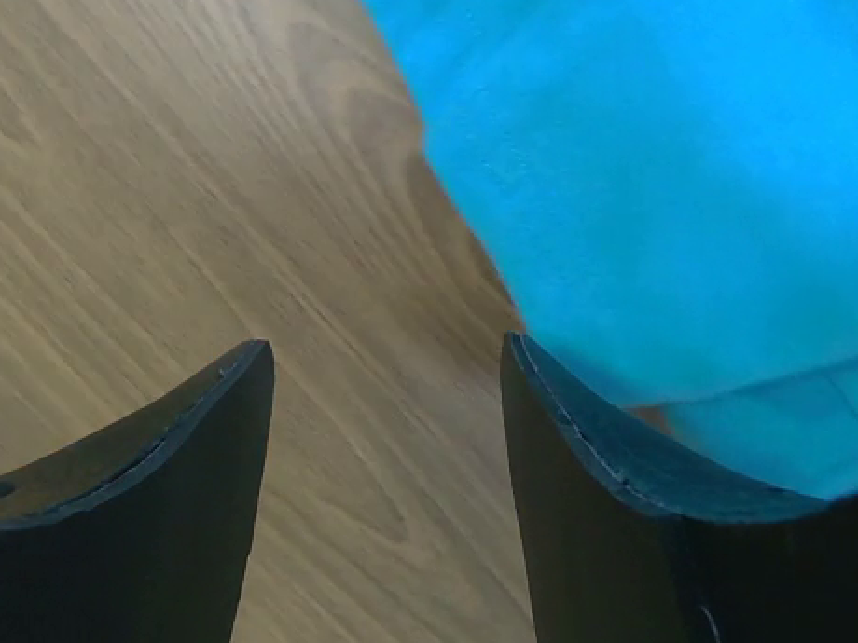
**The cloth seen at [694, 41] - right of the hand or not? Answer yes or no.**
yes

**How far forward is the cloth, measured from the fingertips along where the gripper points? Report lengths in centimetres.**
Looks like 4.0 cm.

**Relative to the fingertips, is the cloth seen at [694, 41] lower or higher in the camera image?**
In the camera image, the cloth seen at [694, 41] appears higher than the fingertips.

